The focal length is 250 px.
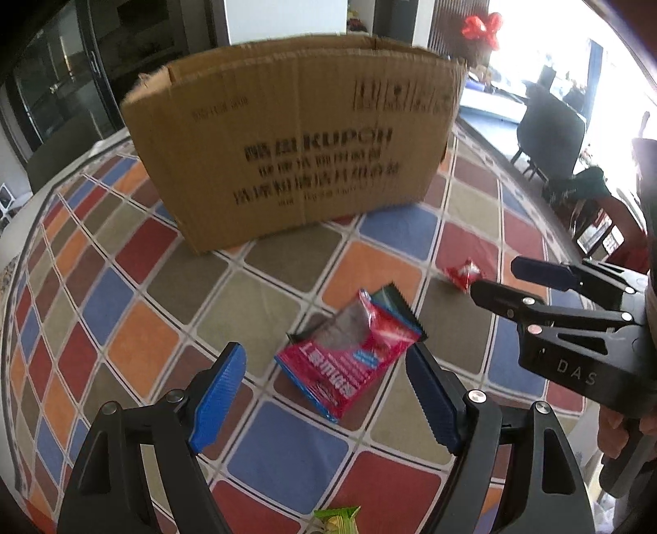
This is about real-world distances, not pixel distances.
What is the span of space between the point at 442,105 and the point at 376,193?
0.095 metres

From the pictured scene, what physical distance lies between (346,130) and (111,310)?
260 millimetres

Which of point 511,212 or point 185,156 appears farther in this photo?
point 511,212

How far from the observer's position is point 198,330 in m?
0.178

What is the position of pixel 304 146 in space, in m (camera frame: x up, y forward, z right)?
(0.085, 0.145, -0.013)

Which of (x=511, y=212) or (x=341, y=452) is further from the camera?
(x=511, y=212)

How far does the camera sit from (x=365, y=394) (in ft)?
0.521

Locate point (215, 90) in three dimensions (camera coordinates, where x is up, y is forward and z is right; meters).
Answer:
(0.097, 0.094, -0.057)

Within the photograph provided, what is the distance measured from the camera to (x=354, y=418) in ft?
0.495

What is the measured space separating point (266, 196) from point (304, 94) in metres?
0.080

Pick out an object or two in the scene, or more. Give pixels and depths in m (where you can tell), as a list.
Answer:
- colourful diamond-patterned tablecloth [122, 341]: 0.168 m
- crinkly pink-and-red foil snack packet [349, 362]: 0.144 m
- brown printed cardboard box [296, 136]: 0.137 m
- green packet [337, 520]

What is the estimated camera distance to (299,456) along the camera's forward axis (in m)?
0.138

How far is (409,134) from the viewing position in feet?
0.508

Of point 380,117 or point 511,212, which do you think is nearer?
point 380,117

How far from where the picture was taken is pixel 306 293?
0.194m

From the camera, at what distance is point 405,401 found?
0.156 metres

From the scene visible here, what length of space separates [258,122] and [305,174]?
0.180 ft

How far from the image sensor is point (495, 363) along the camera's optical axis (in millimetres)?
165
